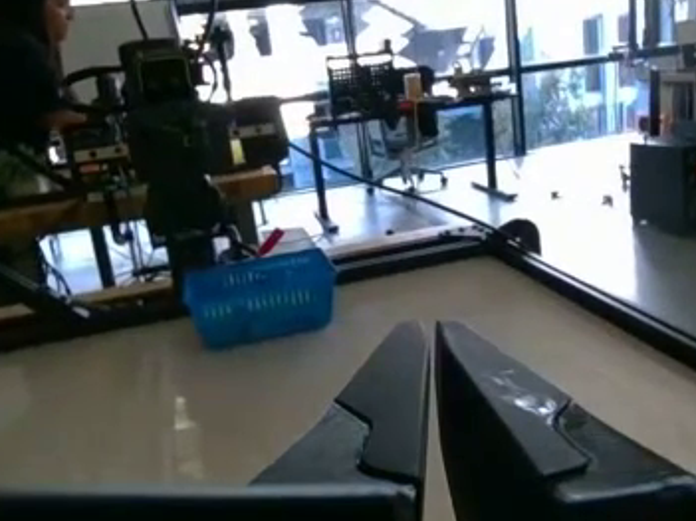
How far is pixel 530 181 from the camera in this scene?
4541 mm

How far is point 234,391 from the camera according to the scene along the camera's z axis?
0.549 metres

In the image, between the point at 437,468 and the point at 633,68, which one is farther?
the point at 633,68

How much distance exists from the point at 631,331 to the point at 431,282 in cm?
25.4

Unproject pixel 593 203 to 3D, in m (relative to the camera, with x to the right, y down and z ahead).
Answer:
(1.613, -0.378, 4.132)

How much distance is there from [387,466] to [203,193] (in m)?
0.666

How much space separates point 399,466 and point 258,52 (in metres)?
4.554

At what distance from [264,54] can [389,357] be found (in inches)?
178.20

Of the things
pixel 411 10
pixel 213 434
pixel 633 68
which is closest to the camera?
pixel 213 434

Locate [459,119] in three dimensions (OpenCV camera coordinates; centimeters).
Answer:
(79.3, -100.3, 452.6)

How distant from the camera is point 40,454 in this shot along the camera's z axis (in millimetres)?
495

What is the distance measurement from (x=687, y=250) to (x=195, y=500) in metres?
3.445

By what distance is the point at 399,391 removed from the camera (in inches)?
3.08

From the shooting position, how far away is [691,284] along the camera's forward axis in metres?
2.668

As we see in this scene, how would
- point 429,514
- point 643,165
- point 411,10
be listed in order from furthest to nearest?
point 411,10, point 643,165, point 429,514

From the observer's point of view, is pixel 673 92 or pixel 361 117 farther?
pixel 361 117

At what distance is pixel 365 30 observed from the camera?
441.3cm

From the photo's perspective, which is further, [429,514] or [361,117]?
[361,117]

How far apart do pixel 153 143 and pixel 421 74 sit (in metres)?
3.853

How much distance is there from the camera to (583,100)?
14.813ft

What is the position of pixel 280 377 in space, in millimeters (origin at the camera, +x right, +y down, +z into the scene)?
(-57, 100, 561)

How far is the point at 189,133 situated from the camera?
0.562 metres

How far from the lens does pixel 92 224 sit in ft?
5.529
